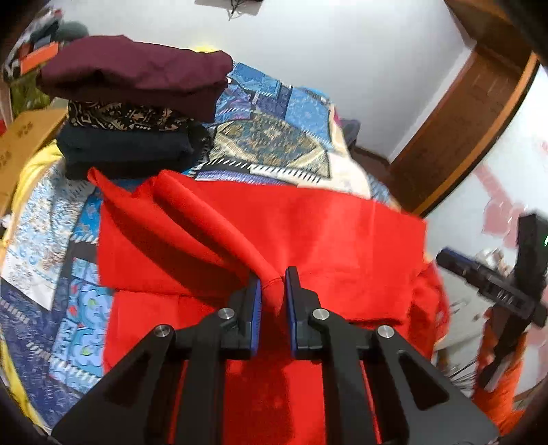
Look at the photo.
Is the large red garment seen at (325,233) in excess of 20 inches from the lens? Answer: No.
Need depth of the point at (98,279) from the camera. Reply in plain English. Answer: Depth: 6.9 inches.
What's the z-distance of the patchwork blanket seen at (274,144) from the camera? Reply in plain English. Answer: About 15.0 inches from the camera.
